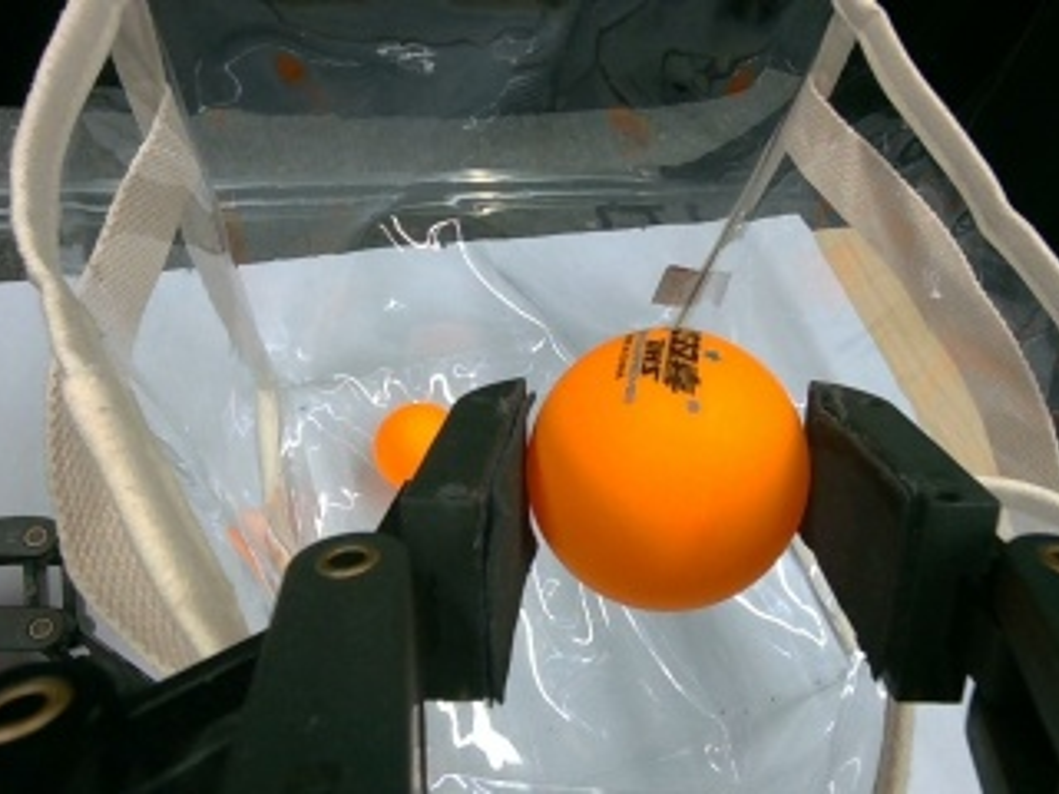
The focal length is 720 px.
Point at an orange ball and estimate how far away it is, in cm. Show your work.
Pixel: (405, 435)
Opposite edges: (383, 475), (423, 403)
Apparent size = √((423 - 383)² + (475 - 403)²) = 82 px
True size ≈ 3.5 cm
Distance = focal length × true size / apparent size = 720 × 3.5 / 82 = 30.7 cm
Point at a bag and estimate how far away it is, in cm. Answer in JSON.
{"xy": [435, 190], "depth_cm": 31.1}
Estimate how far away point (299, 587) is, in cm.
6.3
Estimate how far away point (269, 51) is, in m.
0.220
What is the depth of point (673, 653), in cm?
31.6
